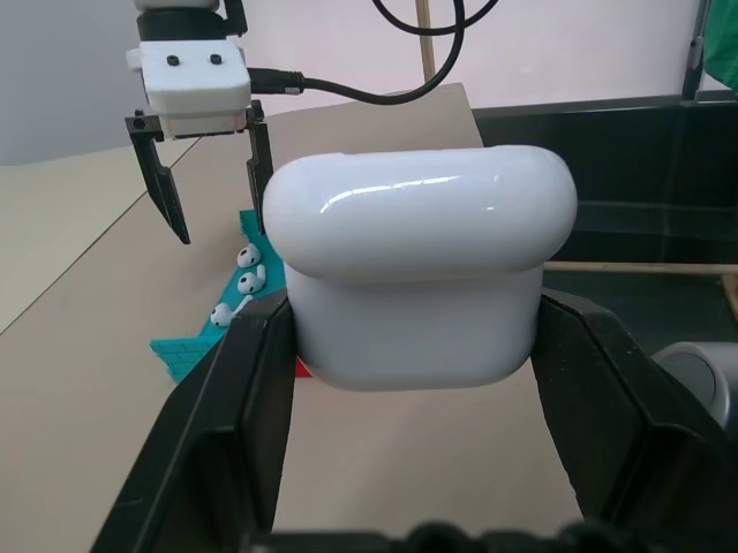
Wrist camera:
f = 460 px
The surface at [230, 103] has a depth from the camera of 214 mm.
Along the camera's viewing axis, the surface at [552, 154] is 74 mm out.
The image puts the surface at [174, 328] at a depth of 297 mm.
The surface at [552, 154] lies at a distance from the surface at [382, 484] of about 150 mm.
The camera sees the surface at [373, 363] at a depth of 89 mm.
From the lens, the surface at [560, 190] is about 69 mm away.
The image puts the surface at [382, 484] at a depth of 181 mm.
